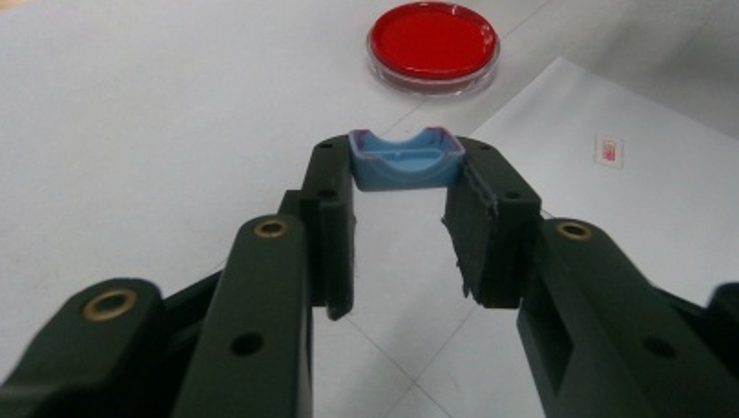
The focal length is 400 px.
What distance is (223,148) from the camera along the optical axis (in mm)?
211

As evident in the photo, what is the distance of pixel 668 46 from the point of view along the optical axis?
0.250 meters

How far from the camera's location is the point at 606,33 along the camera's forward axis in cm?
25.9

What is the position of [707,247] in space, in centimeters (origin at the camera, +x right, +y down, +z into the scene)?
(14.8, 1.7, 17.0)

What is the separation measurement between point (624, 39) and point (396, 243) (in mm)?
216

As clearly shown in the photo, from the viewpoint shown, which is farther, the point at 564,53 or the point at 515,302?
the point at 564,53

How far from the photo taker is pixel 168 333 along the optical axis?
0.206ft

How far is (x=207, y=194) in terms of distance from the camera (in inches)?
7.68

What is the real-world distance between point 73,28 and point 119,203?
0.577ft

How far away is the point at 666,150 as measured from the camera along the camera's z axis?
201mm

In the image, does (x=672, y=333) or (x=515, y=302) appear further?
(x=515, y=302)

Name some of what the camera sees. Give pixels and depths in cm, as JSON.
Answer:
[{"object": "small red-and-white sticker", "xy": [606, 150], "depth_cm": 20.2}, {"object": "small blue cap", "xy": [407, 159], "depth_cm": 8.2}, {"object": "paper sheet", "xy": [615, 194], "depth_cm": 18.7}]

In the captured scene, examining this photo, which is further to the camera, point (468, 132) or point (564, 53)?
point (564, 53)

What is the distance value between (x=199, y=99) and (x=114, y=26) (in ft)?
0.375

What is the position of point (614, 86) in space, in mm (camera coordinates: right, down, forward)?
(144, -72, 230)

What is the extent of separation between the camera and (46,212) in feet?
0.626

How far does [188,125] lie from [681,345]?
23.3cm

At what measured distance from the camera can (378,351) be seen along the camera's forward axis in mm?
150
